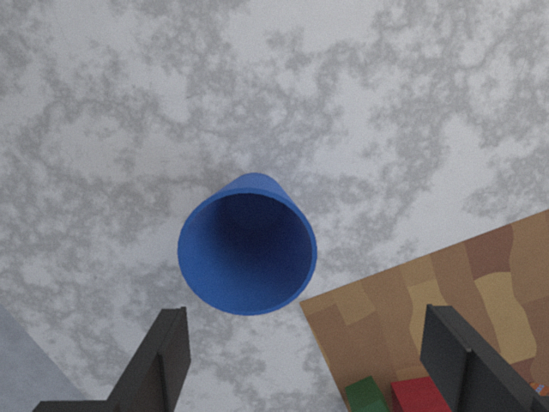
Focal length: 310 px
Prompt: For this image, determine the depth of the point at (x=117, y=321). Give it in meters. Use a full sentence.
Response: The range from the camera to the point at (x=117, y=321) is 0.324 meters.

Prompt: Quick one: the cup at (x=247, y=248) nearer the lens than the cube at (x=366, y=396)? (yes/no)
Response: yes

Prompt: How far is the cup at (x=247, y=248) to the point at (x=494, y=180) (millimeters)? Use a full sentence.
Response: The direct distance between the cup at (x=247, y=248) and the point at (x=494, y=180) works out to 239 millimeters.

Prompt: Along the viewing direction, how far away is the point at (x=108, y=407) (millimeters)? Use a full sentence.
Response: The range from the camera to the point at (x=108, y=407) is 61 millimeters.

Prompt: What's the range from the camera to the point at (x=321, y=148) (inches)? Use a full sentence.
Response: The distance from the camera to the point at (x=321, y=148) is 11.0 inches.

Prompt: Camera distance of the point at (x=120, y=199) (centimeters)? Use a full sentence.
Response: From the viewpoint of this photo, the point at (x=120, y=199) is 28.8 centimeters away.

